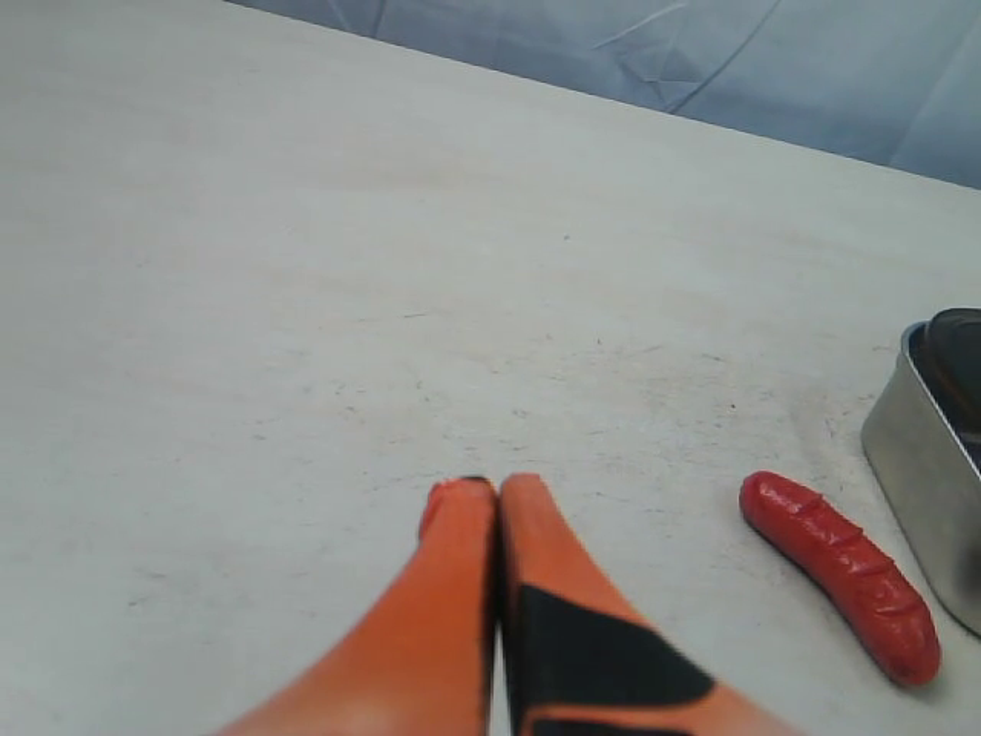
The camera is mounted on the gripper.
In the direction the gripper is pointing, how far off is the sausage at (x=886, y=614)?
0.13m

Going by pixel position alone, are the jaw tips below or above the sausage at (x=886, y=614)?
above

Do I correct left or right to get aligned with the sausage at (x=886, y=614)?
right

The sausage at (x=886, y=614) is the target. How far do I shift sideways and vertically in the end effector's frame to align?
right: 0.15m, down: 0.13m

